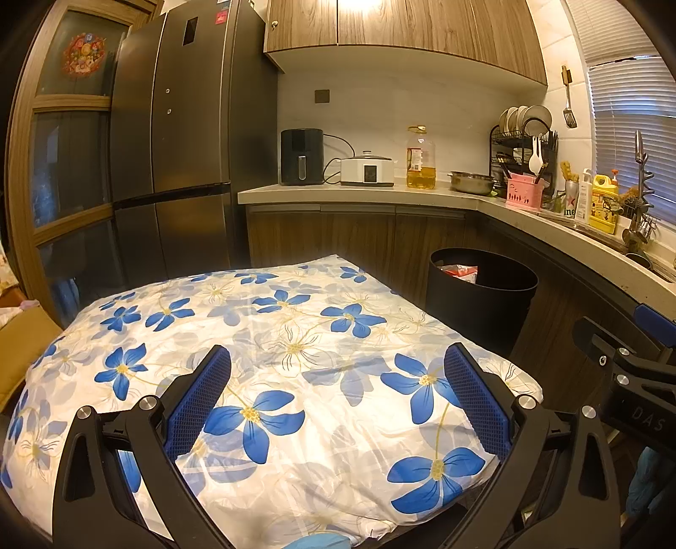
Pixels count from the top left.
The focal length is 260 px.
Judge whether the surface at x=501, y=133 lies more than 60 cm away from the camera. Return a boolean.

True

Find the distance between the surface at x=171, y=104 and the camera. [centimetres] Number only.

73.0

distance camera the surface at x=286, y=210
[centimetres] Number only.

102.7

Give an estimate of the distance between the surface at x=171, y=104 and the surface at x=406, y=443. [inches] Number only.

49.5

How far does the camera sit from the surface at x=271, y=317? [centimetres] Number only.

40.7

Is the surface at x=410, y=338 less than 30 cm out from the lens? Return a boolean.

False

